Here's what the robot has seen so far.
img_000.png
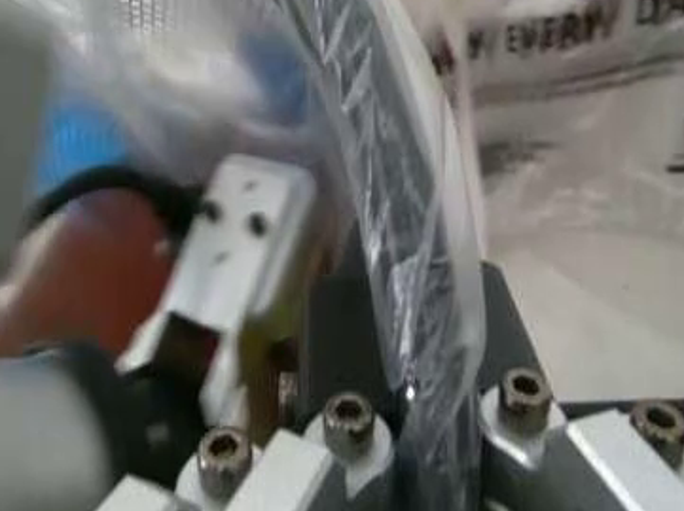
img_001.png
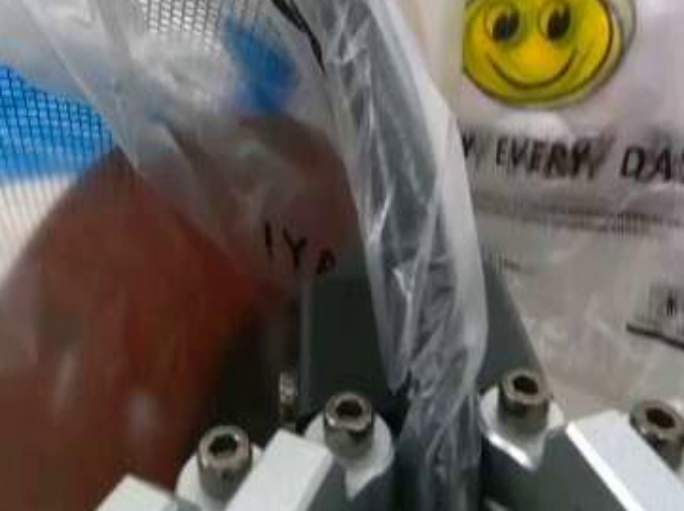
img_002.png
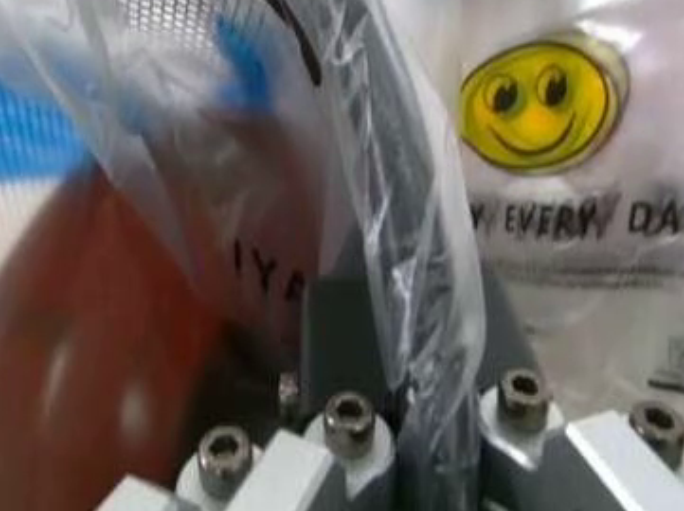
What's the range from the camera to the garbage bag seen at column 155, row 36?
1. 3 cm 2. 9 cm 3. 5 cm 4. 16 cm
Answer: 4.
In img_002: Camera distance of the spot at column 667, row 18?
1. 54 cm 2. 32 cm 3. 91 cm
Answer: 2.
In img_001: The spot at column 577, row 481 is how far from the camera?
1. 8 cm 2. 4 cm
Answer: 1.
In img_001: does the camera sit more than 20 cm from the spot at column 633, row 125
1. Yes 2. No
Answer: 1.
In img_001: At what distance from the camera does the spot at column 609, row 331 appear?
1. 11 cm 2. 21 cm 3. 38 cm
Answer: 3.
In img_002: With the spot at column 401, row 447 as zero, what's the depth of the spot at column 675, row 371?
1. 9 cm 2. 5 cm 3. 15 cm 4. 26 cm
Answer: 4.
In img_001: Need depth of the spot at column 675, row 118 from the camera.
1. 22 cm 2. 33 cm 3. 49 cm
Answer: 2.
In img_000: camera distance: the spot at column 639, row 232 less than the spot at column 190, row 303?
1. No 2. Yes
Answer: 1.
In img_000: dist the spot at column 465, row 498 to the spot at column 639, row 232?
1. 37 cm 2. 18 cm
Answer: 1.
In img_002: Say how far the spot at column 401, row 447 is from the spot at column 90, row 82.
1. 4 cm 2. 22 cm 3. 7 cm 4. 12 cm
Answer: 4.
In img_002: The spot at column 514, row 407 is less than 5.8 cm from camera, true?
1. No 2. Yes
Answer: 1.
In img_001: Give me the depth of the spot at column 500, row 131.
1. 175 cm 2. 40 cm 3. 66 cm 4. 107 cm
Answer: 2.
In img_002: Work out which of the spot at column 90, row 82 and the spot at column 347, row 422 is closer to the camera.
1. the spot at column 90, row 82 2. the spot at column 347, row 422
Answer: 2.
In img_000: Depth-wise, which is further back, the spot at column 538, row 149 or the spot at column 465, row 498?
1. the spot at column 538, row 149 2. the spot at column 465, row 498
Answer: 1.
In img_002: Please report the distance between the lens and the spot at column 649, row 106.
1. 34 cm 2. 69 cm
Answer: 1.
